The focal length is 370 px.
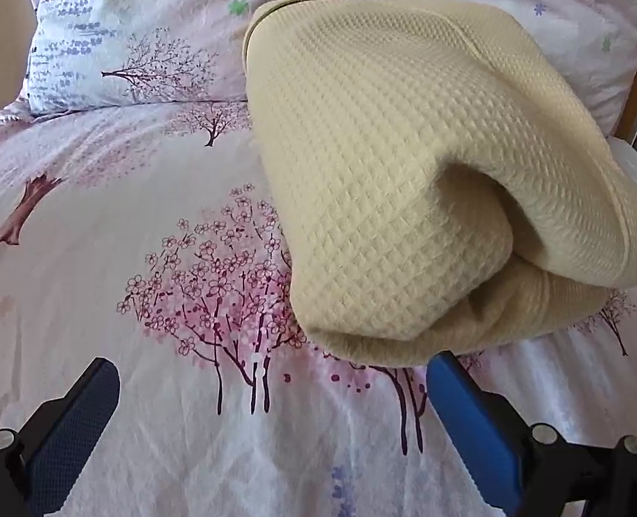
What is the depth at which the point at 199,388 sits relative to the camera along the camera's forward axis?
0.17 meters

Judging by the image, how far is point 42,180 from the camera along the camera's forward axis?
26.7 centimetres

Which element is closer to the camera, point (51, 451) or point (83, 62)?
point (51, 451)

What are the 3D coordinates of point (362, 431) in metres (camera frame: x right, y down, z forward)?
(0.022, 0.079, 0.159)

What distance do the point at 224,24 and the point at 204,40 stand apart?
0.095 feet

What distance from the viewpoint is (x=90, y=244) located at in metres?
0.22

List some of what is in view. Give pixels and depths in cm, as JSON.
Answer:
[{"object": "bed", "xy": [95, 282], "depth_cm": 19.9}, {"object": "folded yellow garment", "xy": [421, 174], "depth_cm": 10.3}]

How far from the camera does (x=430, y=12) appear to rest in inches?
9.16

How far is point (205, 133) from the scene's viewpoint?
345mm

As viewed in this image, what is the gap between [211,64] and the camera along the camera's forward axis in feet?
1.17

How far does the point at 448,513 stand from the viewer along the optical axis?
0.429ft

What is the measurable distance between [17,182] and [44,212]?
7.3cm

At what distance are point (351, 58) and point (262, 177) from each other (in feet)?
0.50

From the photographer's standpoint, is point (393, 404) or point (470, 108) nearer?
point (470, 108)

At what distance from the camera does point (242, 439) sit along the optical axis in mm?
149

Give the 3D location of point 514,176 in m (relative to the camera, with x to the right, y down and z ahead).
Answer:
(0.063, -0.025, 0.105)

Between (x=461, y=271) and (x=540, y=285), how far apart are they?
8.4cm

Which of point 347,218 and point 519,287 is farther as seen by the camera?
point 519,287
